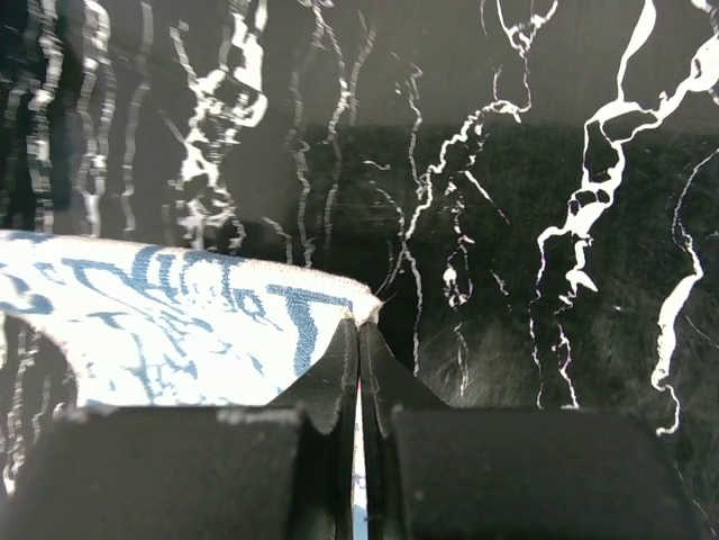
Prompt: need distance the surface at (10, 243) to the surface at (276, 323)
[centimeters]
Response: Approximately 14.3 centimeters

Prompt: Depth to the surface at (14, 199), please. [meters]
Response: Approximately 0.350 meters

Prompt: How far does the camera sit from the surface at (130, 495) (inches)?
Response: Approximately 1.2 inches

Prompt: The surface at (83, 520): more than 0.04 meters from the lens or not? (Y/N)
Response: N

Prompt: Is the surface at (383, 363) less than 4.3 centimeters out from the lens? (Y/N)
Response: N

